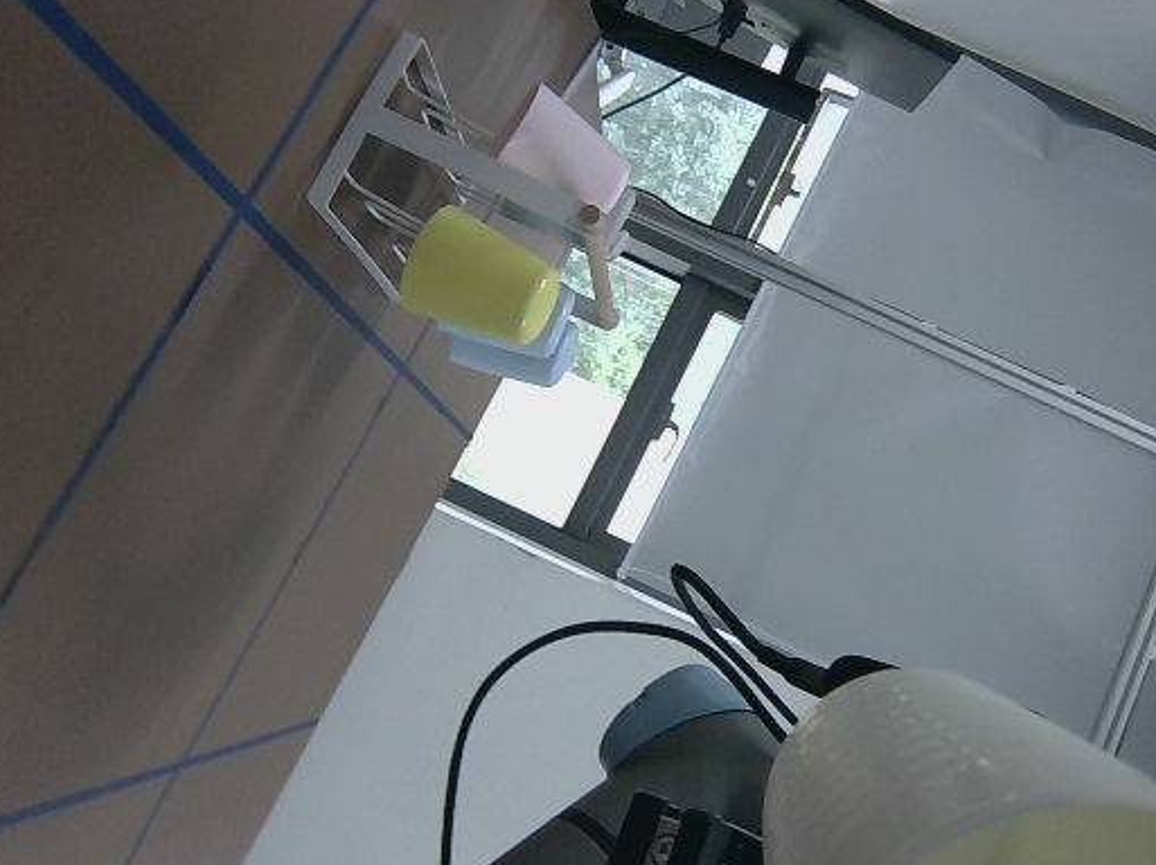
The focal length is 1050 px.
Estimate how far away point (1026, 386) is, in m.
1.42
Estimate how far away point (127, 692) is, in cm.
73.1
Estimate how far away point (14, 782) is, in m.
0.63
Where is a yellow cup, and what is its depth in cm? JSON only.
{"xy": [472, 278], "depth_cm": 66.0}
